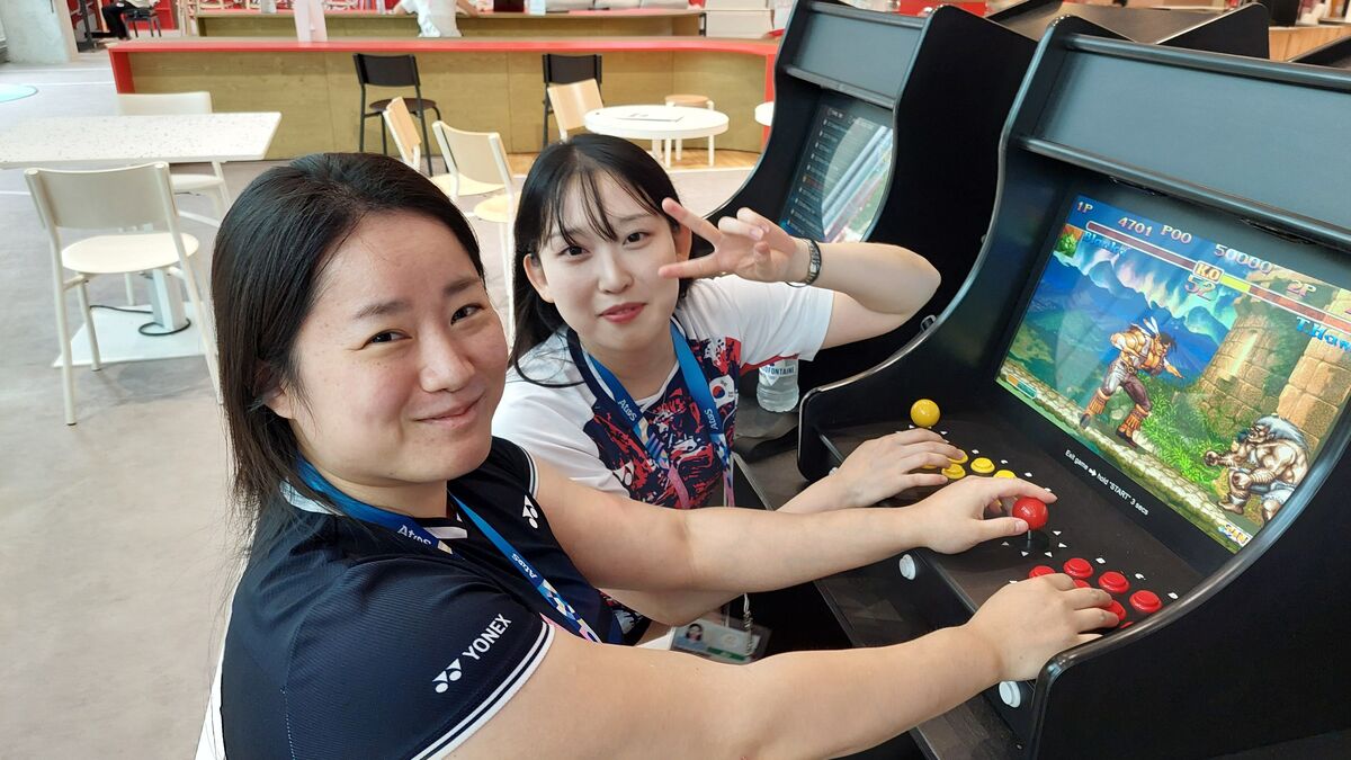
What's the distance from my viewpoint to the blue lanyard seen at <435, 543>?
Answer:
around 74.0cm
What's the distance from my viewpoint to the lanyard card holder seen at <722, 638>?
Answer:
around 109.6cm
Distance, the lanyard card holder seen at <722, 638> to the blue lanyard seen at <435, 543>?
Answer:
around 43.6cm
